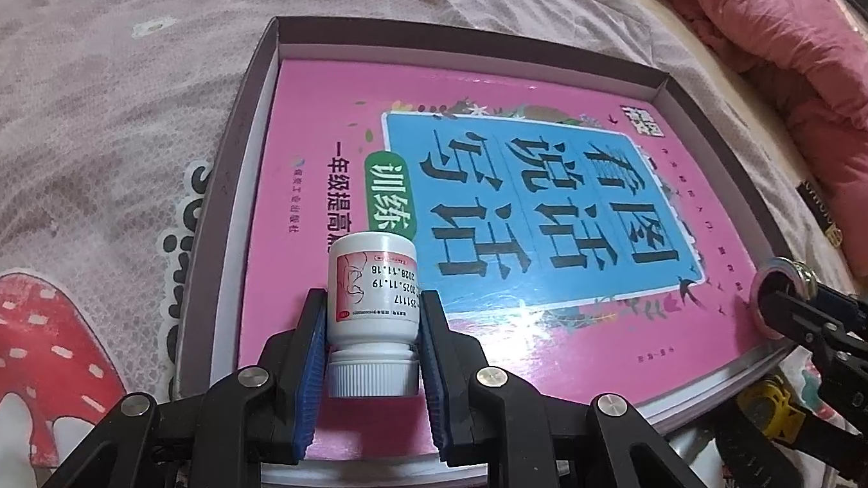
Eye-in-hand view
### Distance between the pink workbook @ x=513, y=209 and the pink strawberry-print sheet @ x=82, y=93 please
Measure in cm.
24.5 cm.

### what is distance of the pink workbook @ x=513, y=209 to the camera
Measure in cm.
17.3 cm.

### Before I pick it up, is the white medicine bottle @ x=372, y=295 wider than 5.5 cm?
No.

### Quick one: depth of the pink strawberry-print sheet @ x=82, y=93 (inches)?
7.1 in.

